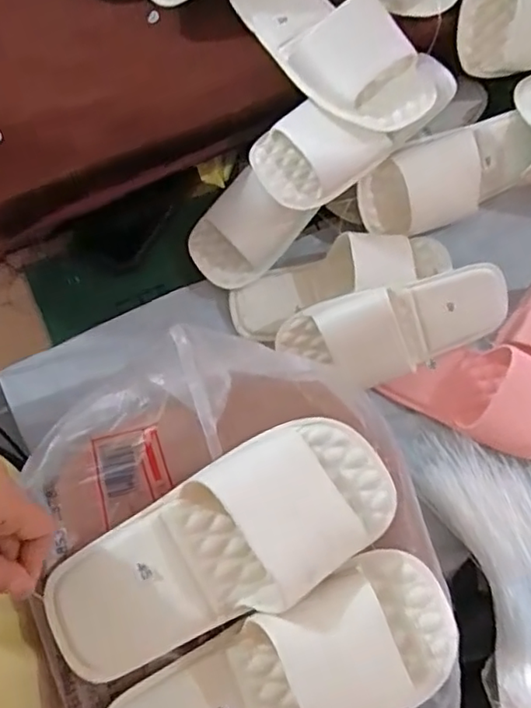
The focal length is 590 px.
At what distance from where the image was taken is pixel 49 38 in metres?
0.61

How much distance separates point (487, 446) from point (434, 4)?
43.8 centimetres

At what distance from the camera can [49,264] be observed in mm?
656

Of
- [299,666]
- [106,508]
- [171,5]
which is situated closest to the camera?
[299,666]

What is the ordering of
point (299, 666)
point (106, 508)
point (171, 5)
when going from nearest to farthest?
1. point (299, 666)
2. point (106, 508)
3. point (171, 5)

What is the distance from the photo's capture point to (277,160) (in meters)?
0.61

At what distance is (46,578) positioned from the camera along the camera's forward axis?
359mm

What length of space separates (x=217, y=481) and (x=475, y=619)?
1.107 feet

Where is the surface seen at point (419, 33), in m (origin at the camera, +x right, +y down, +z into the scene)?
(0.150, -0.320, 0.632)

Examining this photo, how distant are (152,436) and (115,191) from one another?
316mm

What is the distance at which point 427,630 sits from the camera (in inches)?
14.78

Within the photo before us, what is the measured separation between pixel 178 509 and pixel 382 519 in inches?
5.37

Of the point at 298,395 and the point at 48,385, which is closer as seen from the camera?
the point at 298,395

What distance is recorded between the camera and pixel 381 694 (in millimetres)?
363

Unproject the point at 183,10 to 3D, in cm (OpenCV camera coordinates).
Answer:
(-8.5, -34.0, 60.2)

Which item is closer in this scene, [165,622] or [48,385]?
[165,622]

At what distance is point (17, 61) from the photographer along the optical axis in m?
0.61

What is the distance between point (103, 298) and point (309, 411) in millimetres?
377

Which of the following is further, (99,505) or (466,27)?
(466,27)

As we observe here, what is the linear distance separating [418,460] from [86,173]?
43.9 centimetres

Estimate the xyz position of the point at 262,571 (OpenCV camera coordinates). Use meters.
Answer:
(-0.004, 0.139, 0.372)

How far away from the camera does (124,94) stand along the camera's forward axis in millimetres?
607

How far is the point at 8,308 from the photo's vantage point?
671 millimetres
